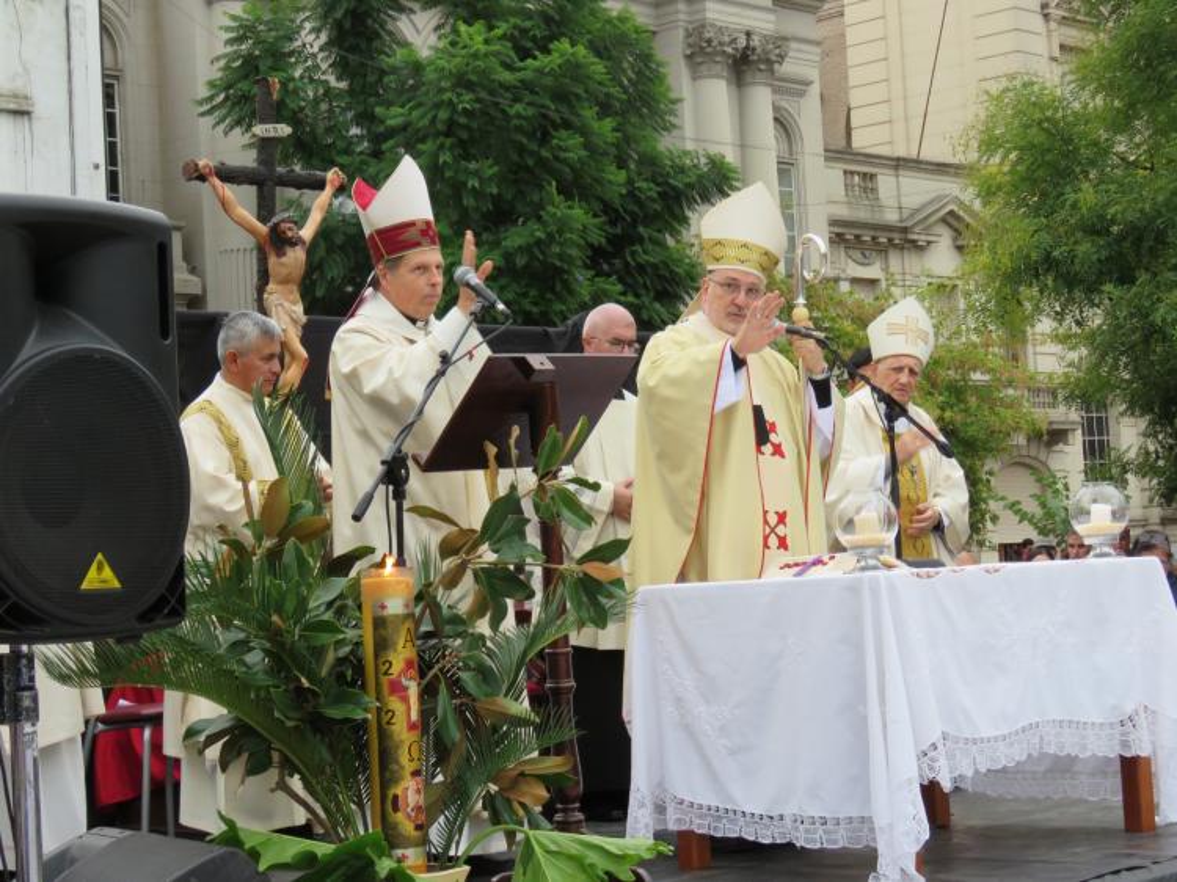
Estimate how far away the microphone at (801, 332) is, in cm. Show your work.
Edges: (782, 326), (826, 338)
True size across the view ≈ 15.6 cm
Apparent size = sqrt((826 - 782)^2 + (338 - 326)^2) = 46 px
Focal length ≈ 1990 px
Distance = focal length * true size / apparent size = 1990 * 15.6 / 46 = 674.9 cm
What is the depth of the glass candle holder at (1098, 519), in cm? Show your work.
Edges: (1097, 481), (1097, 558)
True size across the view ≈ 29.6 cm
Apparent size = 558 - 481 = 77 px
Distance = focal length * true size / apparent size = 1990 * 29.6 / 77 = 765.0 cm
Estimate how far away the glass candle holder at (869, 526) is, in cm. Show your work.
Edges: (869, 491), (869, 571)
True size across the view ≈ 25.6 cm
Apparent size = 571 - 491 = 80 px
Distance = focal length * true size / apparent size = 1990 * 25.6 / 80 = 636.8 cm
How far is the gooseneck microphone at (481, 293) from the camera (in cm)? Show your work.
Edges: (454, 269), (511, 315)
True size across the view ≈ 20.9 cm
Apparent size = sqrt((511 - 454)^2 + (315 - 269)^2) = 73 px
Distance = focal length * true size / apparent size = 1990 * 20.9 / 73 = 569.7 cm
